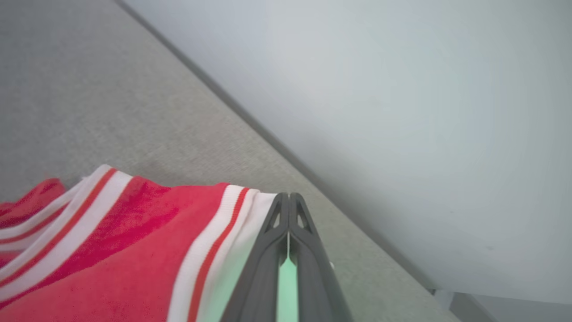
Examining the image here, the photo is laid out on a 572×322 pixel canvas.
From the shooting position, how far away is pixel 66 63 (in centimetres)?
18.9

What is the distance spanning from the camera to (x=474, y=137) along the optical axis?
6.52 inches

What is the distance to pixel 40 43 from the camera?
7.40 inches

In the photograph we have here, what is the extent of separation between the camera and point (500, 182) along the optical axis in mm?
177

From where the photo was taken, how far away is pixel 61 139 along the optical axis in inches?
6.40

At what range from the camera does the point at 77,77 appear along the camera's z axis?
18.7 centimetres

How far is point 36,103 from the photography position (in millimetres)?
167

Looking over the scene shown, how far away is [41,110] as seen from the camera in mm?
166

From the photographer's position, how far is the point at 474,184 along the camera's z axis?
192mm
